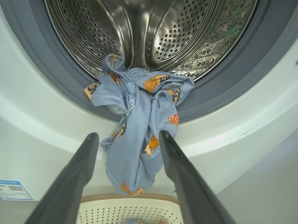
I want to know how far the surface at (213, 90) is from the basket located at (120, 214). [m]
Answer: 0.334 m
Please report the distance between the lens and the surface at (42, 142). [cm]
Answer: 20.7 cm
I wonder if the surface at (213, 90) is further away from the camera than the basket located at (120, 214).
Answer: no
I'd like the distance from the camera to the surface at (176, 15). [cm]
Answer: 49.0 cm
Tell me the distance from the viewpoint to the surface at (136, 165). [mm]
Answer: 205 mm
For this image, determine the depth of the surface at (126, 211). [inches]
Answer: 13.6 in
